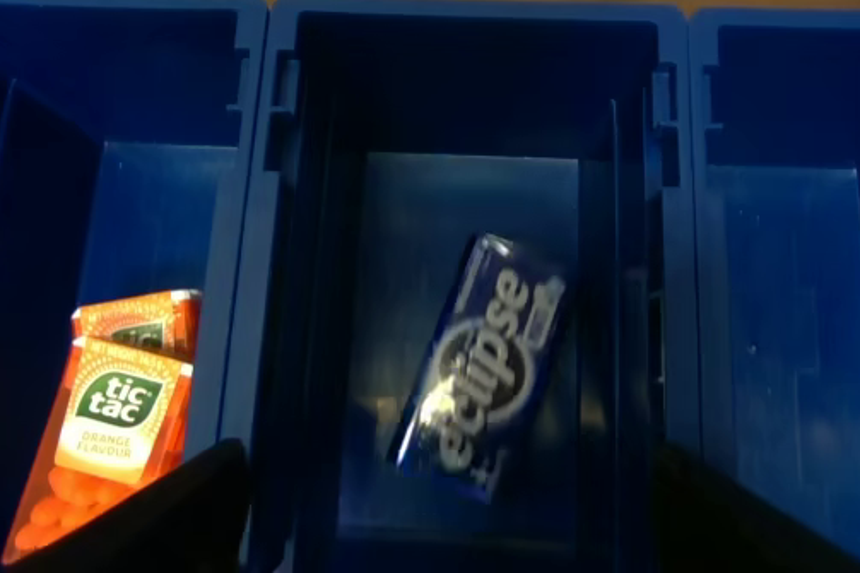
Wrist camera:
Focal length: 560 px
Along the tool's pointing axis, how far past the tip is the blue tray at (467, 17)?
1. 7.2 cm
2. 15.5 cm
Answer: 1. 7.2 cm
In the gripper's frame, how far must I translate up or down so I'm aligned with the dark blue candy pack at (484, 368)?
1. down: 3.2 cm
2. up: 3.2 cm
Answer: 1. down: 3.2 cm
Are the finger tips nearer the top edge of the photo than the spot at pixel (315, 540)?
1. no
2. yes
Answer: 2. yes
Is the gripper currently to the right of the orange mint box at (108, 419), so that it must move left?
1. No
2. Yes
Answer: 2. Yes
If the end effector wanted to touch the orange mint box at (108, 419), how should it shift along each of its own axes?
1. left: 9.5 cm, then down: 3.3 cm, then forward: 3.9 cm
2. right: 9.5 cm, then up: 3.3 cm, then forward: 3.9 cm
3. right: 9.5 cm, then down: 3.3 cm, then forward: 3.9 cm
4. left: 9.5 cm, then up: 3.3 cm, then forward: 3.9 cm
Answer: 1. left: 9.5 cm, then down: 3.3 cm, then forward: 3.9 cm
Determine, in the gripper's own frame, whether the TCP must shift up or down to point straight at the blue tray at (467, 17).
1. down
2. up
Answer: 2. up
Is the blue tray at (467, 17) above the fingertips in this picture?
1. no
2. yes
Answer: 2. yes
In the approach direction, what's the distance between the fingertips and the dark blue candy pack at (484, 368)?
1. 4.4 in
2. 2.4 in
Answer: 2. 2.4 in
